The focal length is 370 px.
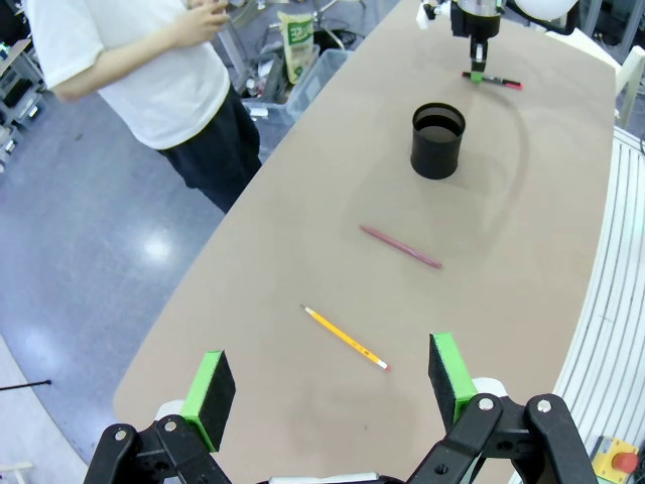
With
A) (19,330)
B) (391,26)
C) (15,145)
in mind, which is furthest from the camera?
(15,145)

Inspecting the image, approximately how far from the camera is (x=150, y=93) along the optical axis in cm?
71.0

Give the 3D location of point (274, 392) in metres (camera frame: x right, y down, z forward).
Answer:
(-0.073, 0.209, 0.500)

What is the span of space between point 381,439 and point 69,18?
34.26 inches

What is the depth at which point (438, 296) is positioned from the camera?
51.4cm

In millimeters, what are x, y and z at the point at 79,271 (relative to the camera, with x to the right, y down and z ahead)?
(-1485, 140, 1865)

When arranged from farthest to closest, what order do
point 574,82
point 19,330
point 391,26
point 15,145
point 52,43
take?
point 15,145
point 19,330
point 391,26
point 574,82
point 52,43

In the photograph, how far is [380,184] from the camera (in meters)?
0.605

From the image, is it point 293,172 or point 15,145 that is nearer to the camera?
point 293,172

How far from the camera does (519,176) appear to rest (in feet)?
1.847

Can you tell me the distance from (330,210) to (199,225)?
1.382 meters

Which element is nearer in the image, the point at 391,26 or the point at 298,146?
the point at 298,146

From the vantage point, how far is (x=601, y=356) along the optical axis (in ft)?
1.753

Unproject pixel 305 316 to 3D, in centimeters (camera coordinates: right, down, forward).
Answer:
(-2.8, 10.1, 53.9)

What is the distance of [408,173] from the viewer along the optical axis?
1.979ft

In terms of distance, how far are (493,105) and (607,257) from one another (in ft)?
1.300

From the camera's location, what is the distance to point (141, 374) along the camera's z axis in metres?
0.544

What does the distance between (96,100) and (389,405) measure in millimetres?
3325

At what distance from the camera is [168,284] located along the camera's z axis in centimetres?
171.5

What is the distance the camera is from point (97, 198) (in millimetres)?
2059

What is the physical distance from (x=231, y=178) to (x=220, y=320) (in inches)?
22.85

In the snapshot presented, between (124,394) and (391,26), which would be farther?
(391,26)

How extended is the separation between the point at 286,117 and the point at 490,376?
1.664 meters
